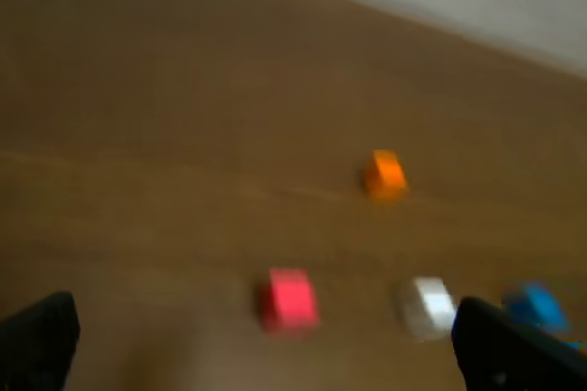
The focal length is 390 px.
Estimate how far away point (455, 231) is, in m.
0.375
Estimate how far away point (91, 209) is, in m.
0.255
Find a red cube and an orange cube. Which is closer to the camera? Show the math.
Red cube: pixel (289, 314), depth ≈ 24.9 cm
Orange cube: pixel (383, 179), depth ≈ 34.5 cm
Compare the depths: 24.9 < 34.5
Closer to the camera: red cube
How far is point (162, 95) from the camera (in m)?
0.331
